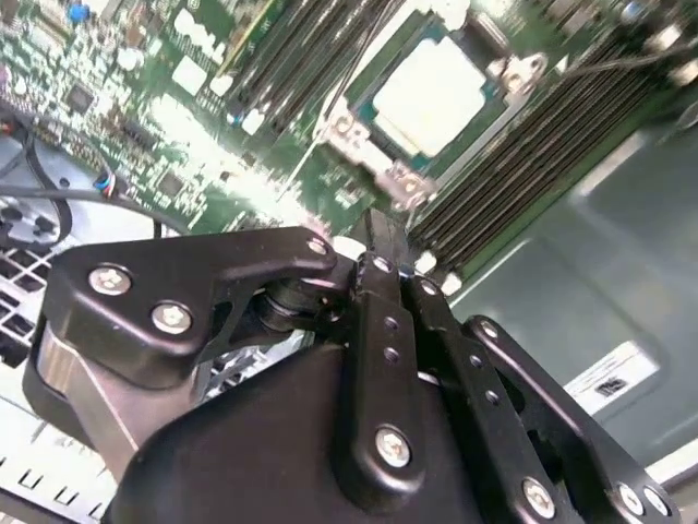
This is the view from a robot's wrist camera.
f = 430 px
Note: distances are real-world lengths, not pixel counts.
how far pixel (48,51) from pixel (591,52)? 10.4 in
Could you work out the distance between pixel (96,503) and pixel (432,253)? 8.7 in
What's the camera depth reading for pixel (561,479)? 3.8 in
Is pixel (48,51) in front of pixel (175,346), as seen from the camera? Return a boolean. False
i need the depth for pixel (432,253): 9.5 in
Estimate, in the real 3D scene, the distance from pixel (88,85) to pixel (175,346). 8.0 in
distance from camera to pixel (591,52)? 8.2 in
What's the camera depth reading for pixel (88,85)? 8.4 in
